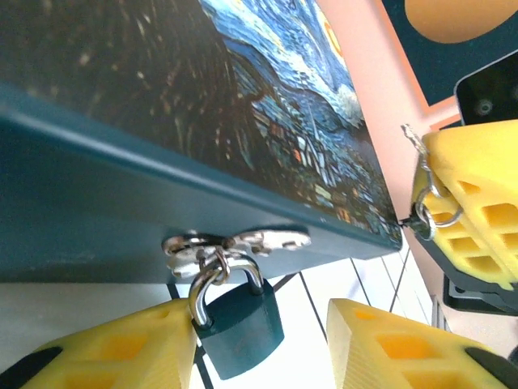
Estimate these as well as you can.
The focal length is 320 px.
fingertip distance (the metal hasp at 236,241): 3.7 cm
